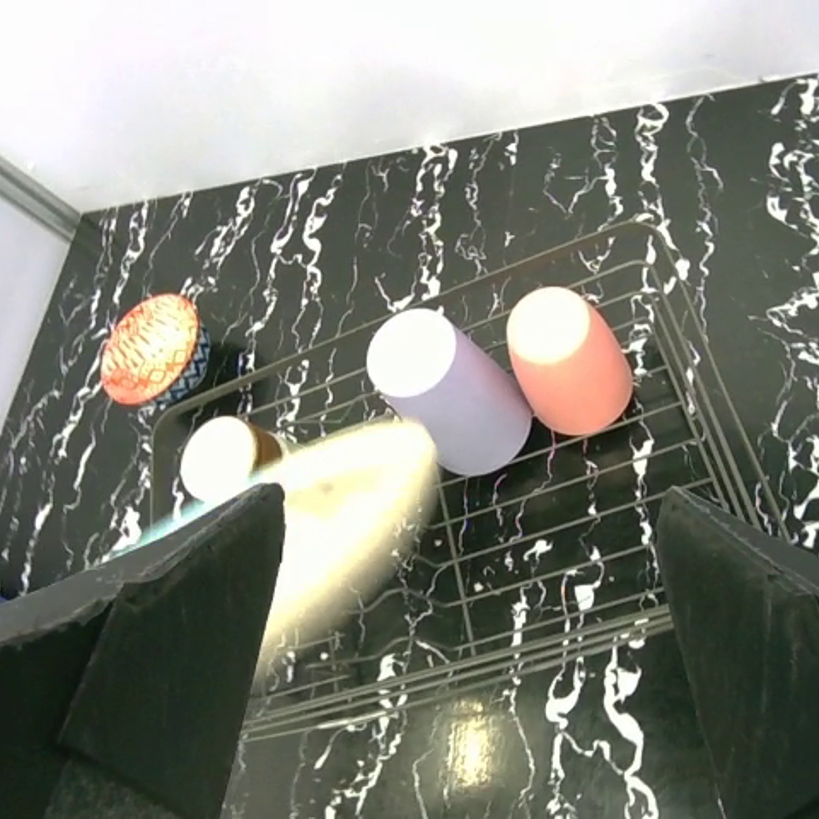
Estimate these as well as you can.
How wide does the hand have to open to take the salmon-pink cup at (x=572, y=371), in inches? 2.7 inches
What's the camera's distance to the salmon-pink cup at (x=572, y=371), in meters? 0.414 meters
